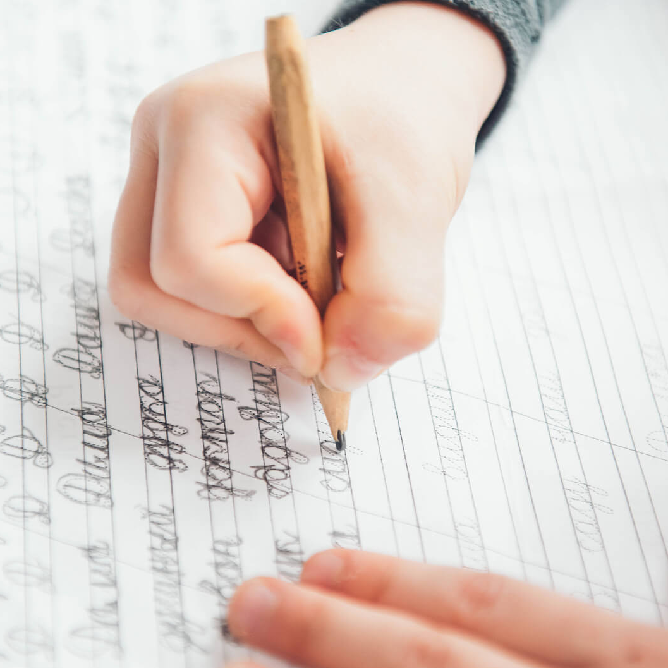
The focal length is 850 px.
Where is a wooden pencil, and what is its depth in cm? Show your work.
Position in the image: (305, 184)
Edges: (280, 18), (341, 445)
Size in the image = sqrt((341 - 280)^2 + (445 - 18)^2) = 431 px
Real size ≈ 9.0 cm
Distance = focal length * real size / size in the image = 850 * 9.0 / 431 = 17.7 cm
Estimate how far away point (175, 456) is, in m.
0.216
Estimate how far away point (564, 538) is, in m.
0.212
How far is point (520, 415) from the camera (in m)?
0.228
